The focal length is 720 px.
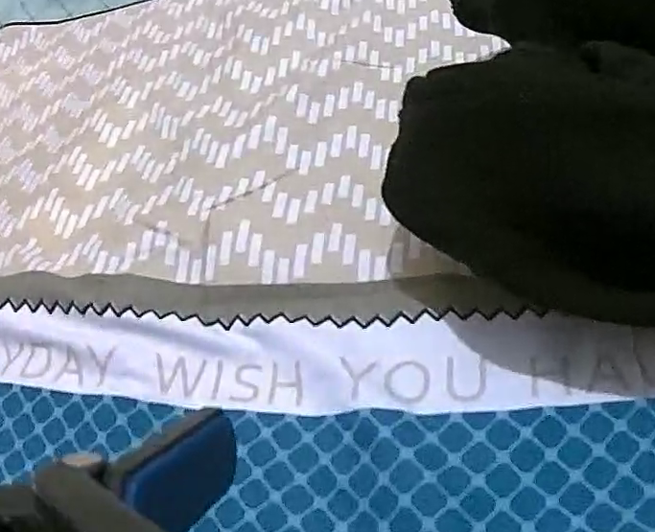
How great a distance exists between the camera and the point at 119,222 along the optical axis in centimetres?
35.4

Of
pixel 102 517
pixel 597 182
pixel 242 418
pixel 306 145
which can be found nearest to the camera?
pixel 102 517

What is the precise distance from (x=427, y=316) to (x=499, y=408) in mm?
50

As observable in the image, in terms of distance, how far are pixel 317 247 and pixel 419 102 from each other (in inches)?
4.44

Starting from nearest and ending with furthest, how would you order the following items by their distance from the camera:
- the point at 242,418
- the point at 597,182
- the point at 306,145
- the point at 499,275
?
the point at 597,182, the point at 499,275, the point at 242,418, the point at 306,145

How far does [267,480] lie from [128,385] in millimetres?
81

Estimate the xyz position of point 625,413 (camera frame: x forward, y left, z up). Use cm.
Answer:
(22.8, -10.2, -5.2)

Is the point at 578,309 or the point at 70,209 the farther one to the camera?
the point at 70,209

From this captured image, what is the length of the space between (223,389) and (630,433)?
0.157 meters

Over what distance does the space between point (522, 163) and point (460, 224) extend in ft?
0.102

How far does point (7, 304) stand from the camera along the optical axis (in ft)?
1.092

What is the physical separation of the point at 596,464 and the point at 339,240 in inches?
5.80

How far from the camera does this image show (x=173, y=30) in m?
0.470

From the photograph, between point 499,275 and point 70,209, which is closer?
point 499,275

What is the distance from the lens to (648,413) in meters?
0.225

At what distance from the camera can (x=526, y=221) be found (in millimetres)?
206

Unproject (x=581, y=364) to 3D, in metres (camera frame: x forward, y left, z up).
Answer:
(0.246, -0.091, -0.037)

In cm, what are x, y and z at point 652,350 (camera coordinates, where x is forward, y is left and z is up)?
(23.8, -11.7, -3.2)

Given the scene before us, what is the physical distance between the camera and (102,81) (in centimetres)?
45.1

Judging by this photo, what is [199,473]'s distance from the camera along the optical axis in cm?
12.6

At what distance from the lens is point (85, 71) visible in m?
0.469

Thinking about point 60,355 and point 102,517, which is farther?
point 60,355

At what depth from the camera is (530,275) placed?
8.33 inches
